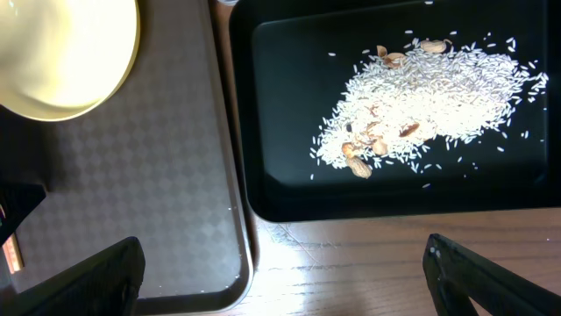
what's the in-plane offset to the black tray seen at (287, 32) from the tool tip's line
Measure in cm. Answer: right: 0.7 and up: 6.7
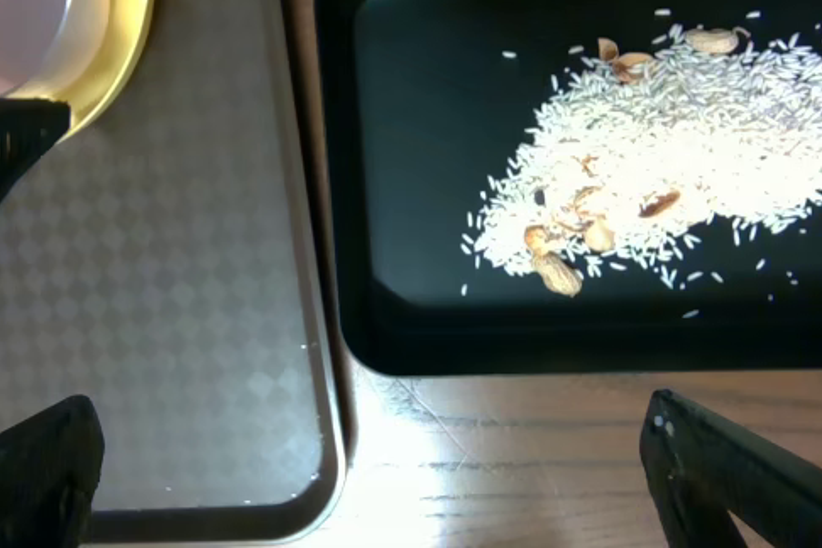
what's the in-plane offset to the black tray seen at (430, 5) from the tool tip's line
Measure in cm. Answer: right: 3.2 and up: 6.5
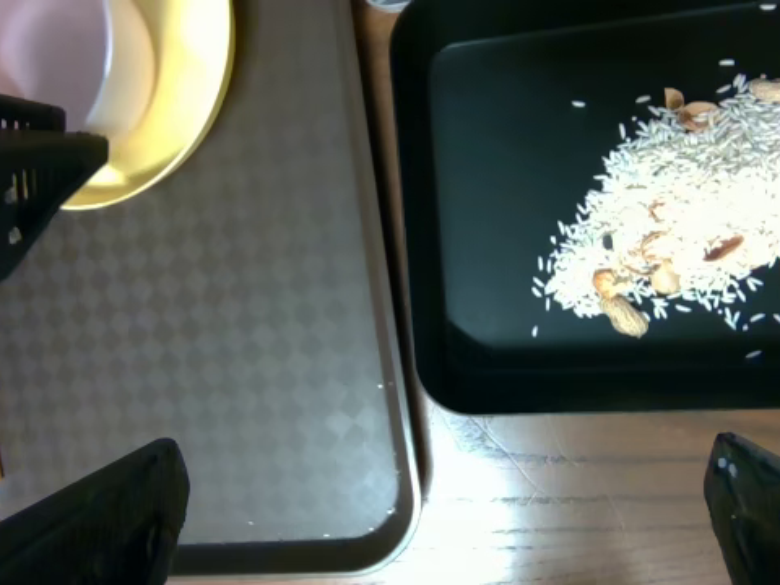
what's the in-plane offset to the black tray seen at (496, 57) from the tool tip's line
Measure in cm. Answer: right: 2.8 and up: 6.8
